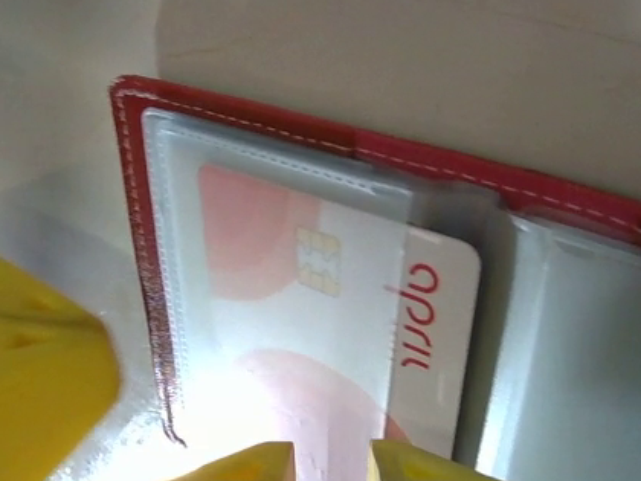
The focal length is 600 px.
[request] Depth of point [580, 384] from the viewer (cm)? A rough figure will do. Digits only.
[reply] 8
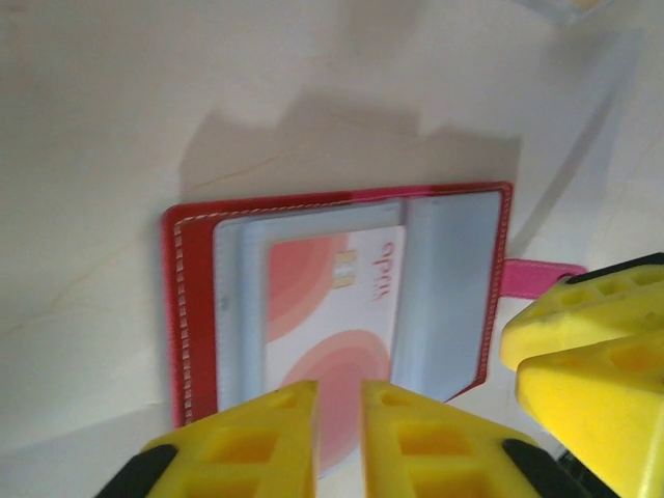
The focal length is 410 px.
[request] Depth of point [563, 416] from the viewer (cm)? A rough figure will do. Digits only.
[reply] 11
